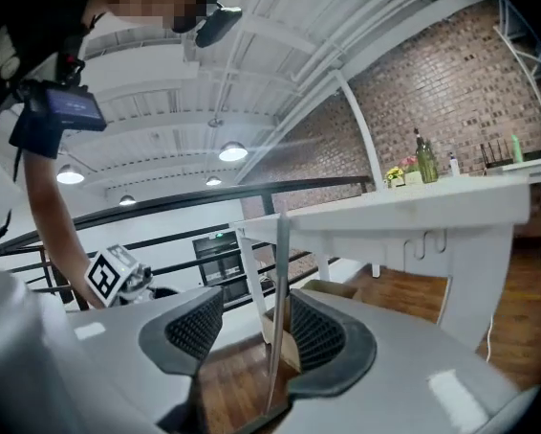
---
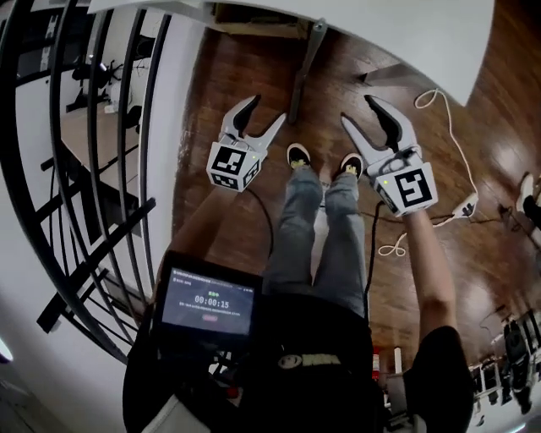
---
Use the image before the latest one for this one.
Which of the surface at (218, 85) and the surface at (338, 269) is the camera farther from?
the surface at (218, 85)
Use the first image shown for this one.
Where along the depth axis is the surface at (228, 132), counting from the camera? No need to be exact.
~3.0 m
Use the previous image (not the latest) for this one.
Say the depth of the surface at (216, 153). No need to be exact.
~3.9 m
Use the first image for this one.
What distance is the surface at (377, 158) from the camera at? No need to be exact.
~1.5 m
